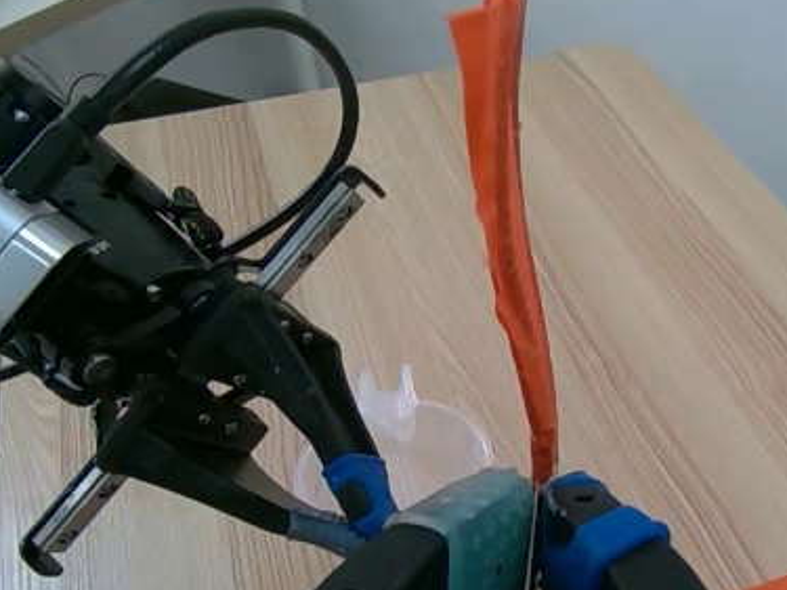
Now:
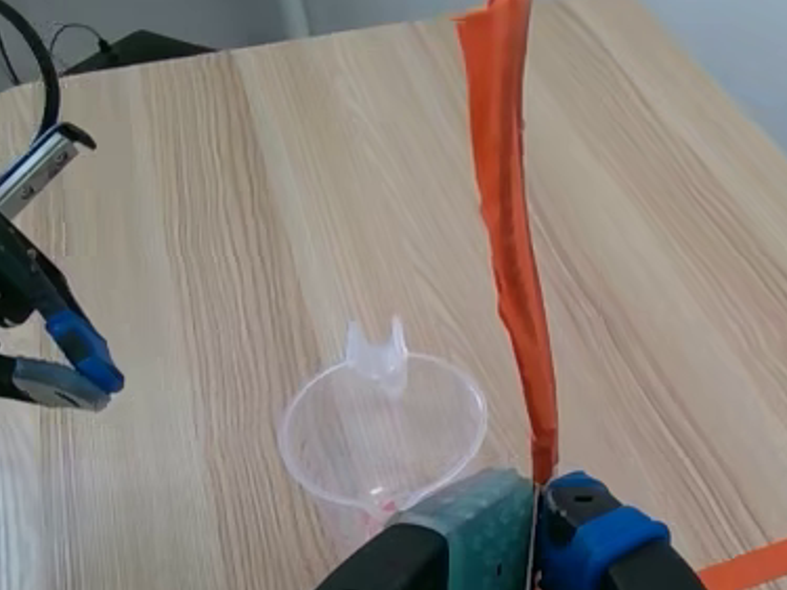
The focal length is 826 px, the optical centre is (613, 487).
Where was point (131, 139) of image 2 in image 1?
hidden
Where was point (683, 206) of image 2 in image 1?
[680, 254]
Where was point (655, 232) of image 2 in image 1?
[654, 278]
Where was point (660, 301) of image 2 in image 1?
[658, 346]
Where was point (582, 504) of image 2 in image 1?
on the gripper
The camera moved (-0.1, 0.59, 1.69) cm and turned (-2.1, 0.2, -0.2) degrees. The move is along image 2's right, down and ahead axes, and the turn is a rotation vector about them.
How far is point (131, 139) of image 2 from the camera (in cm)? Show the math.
Same point in image 1: hidden, so can't triangulate
Depth by eye ~ 65.7 cm
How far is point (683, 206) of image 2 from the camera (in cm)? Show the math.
Same point in image 1: (680, 254)
Lens distortion: small
Without the rotation = (680, 254) rotated by (2.1, -0.2, 0.2) degrees = (679, 221)
Disparity in y = 221 - 206 = 15 px
Pixels from centre = 221 - 487 = -266 px
Depth = (focal length * move down - pixels from centre * move ahead) / disparity = (826 * 0.59 - (-266) * 1.69) / 15 = (487.34 - (-449.54)) / 15 = 936.88 / 15 = 62.5 cm
